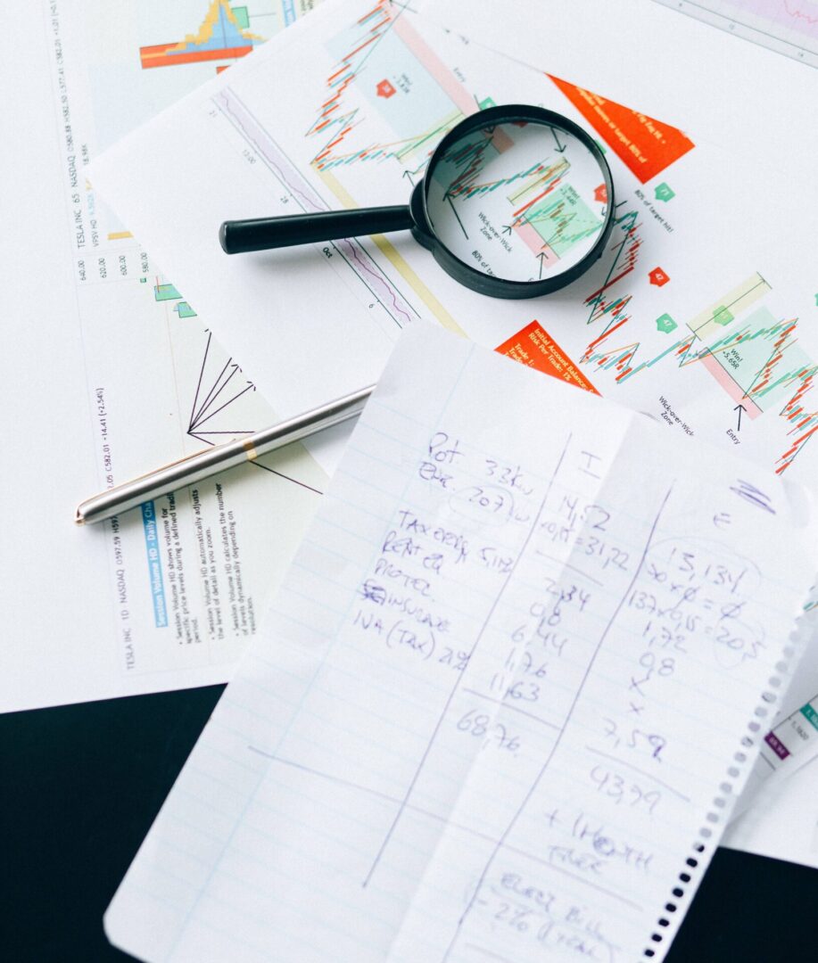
- the surface at [341, 134]–the surface at [649, 292] distance: 150 mm
- the magnifying glass black handle @ [311, 227] camera distance: 603 mm
- Distance (the silver pen @ [218, 459], the magnifying glass black handle @ [311, 227]): 105 mm
